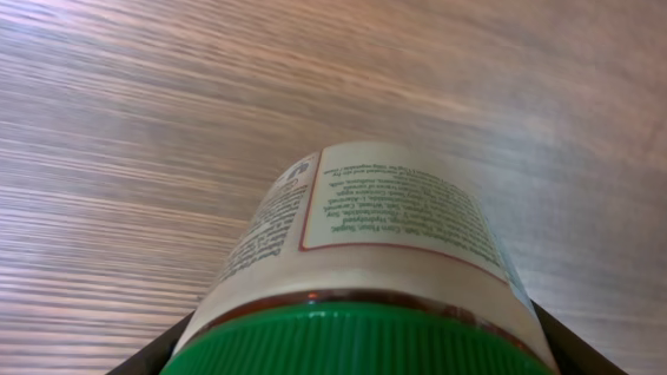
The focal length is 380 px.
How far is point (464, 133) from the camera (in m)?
0.231
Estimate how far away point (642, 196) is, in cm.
27.3
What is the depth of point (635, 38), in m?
0.234
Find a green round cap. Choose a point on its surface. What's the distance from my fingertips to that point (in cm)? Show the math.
Where the fingertips would meet: at (366, 317), depth ≈ 9.5 cm
Green round cap: at (328, 347), depth ≈ 5.0 cm
Forward = object depth - fingertip depth = 5.0 - 9.5 = -4.5 cm
Right of the fingertips ≈ -0.5 cm
Down from the fingertips ≈ -1.2 cm
Straight-line distance = sqrt(forward^2 + right^2 + down^2) = sqrt((-4.5)^2 + (-0.5)^2 + (-1.2)^2) = 4.7 cm
